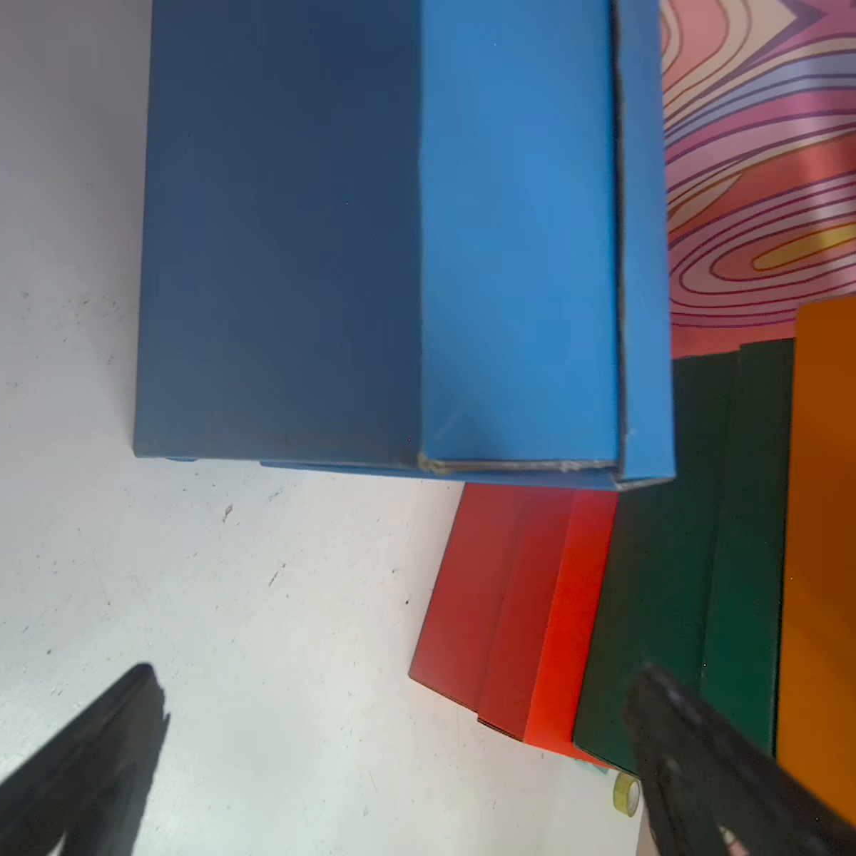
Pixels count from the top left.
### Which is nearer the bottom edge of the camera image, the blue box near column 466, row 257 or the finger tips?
The finger tips are closer to the bottom edge than the blue box near column 466, row 257.

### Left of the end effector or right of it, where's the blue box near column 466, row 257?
Right, I think.

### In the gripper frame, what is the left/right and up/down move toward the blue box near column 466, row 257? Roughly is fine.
The gripper should go 2 centimeters to the right and 7 centimeters up.

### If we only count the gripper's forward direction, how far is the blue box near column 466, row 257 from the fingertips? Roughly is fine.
About 6 centimeters along the axis.

